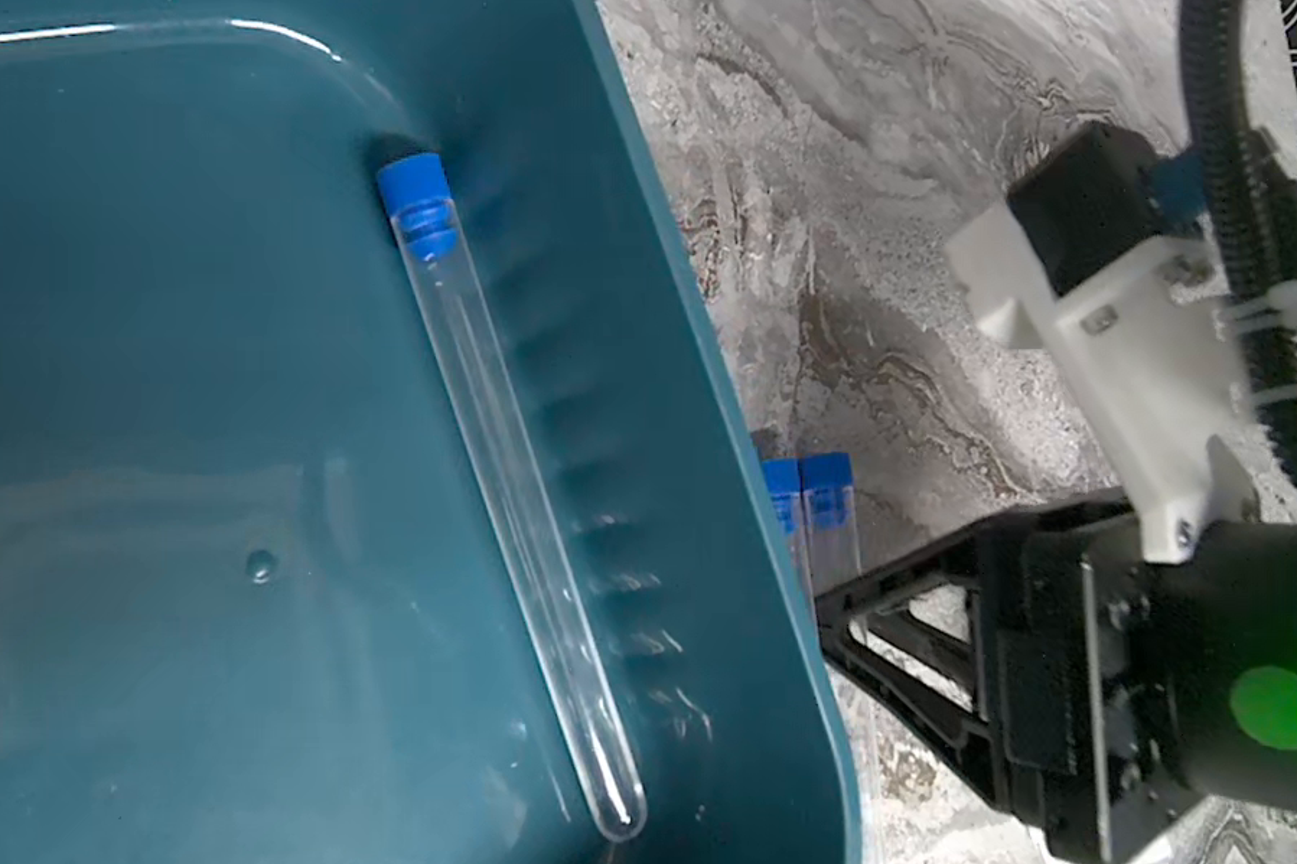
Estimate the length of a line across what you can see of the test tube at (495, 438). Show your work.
Actual size ≈ 16.2 cm
Opposite edges: (403, 157), (627, 836)
Size in the image = √((627 − 403)² + (836 − 157)²) = 715 px
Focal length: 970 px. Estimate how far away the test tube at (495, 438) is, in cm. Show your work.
Depth = focal length × actual size ÷ size in the image = 970 × 16.2 ÷ 715 = 22.0 cm
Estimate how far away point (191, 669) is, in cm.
18.9
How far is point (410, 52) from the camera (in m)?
0.221
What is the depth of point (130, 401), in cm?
18.9
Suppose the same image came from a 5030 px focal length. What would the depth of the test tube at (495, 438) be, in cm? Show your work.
Depth = focal length × actual size ÷ size in the image = 5030 × 16.2 ÷ 715 = 114.0 cm
